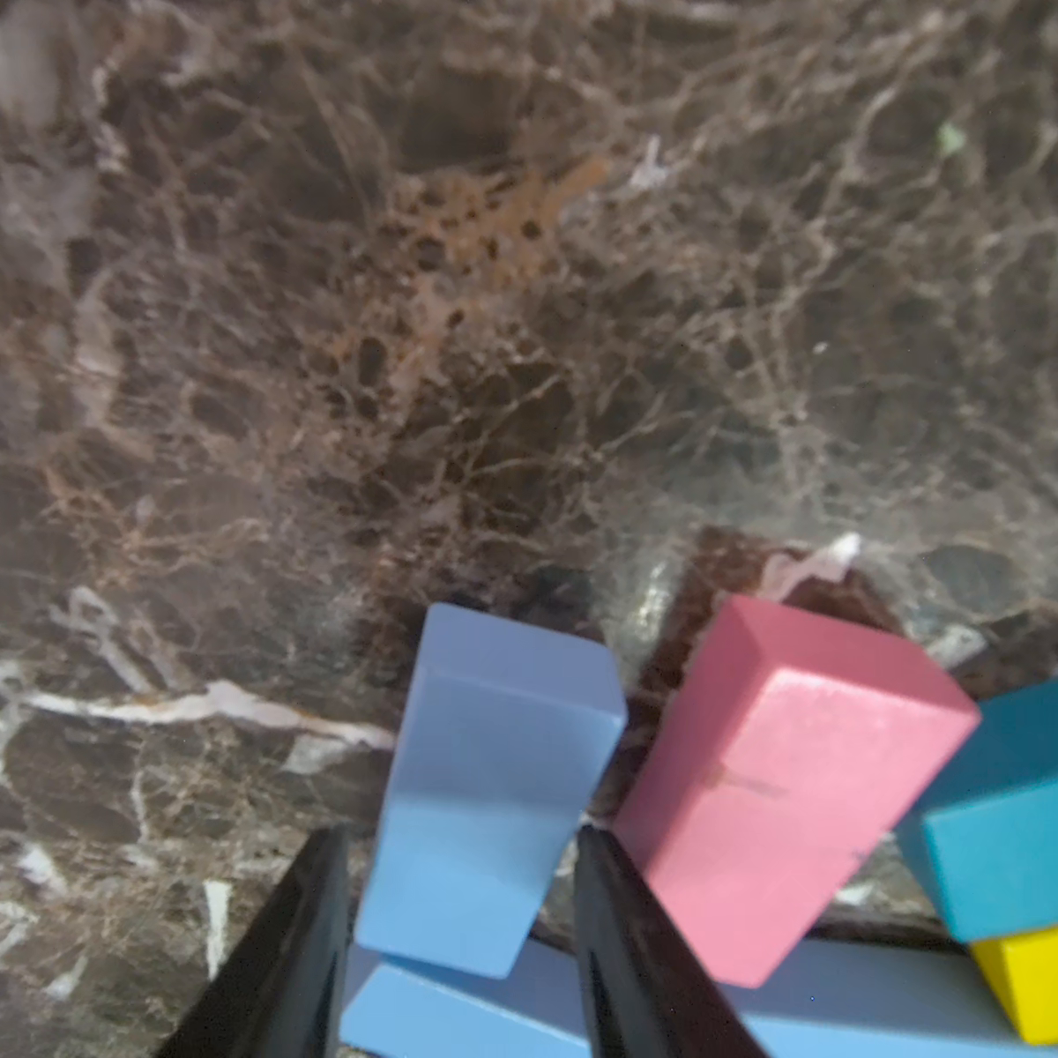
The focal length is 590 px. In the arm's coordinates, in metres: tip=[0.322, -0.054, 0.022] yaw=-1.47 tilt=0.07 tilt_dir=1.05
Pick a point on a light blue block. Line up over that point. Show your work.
Light blue block: pixel (853, 1001)
Where the gripper would land: (462, 861)
Offset right in the image ~ 0.071 m
Offset up in the image ~ -0.033 m
Image right, in the arm's axes = (cos(yaw), sin(yaw)) = (cos(-1.47), sin(-1.47)) = (0.101, -0.995)
Image up, in the arm's axes = (-sin(yaw), cos(yaw)) = (0.995, 0.101)
Move = offset right * image right + offset up * image up = 0.071 * (0.101, -0.995) + (-0.033) * (0.995, 0.101) = (-0.026, -0.074) m
Goal = tip + move = (0.322, -0.054) + (-0.026, -0.074) = (0.296, -0.128) m
Distance to move = sqrt((-0.026)**2 + (-0.074)**2) = 0.078 m
Lined up before the move (within 0.02 m)? 0.078 >= 0.02, so no
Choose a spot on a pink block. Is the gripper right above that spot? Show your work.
Pink block: pixel (817, 721)
Where the gripper would land: (462, 861)
Offset right in the image ~ 0.047 m
Offset up in the image ~ 0.032 m
Image right, in the arm's axes = (cos(yaw), sin(yaw)) = (cos(-1.47), sin(-1.47)) = (0.101, -0.995)
Image up, in the arm's axes = (-sin(yaw), cos(yaw)) = (0.995, 0.101)
Move = offset right * image right + offset up * image up = 0.047 * (0.101, -0.995) + 0.032 * (0.995, 0.101) = (0.037, -0.044) m
Goal = tip + move = (0.322, -0.054) + (0.037, -0.044) = (0.359, -0.098) m
Distance to move = sqrt(0.037**2 + (-0.044)**2) = 0.057 m
Lined up (within 0.02 m)? 0.057 >= 0.02, so no
